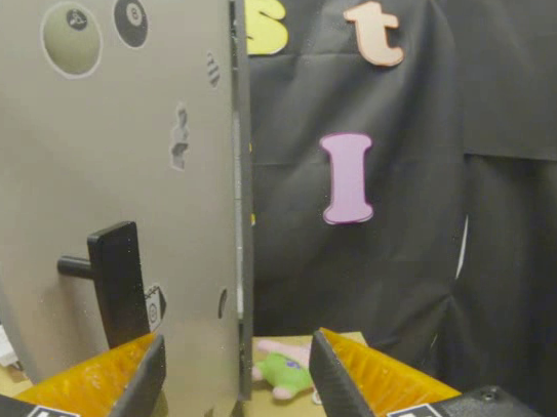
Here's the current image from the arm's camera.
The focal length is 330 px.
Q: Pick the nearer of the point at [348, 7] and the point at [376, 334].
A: the point at [348, 7]
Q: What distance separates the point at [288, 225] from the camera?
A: ~1.015 meters
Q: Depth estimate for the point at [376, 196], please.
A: ~1.019 meters
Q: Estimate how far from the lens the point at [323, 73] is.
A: ~0.932 meters
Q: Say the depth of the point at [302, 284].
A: ~1.060 meters
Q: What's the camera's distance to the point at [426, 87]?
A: ~0.948 meters
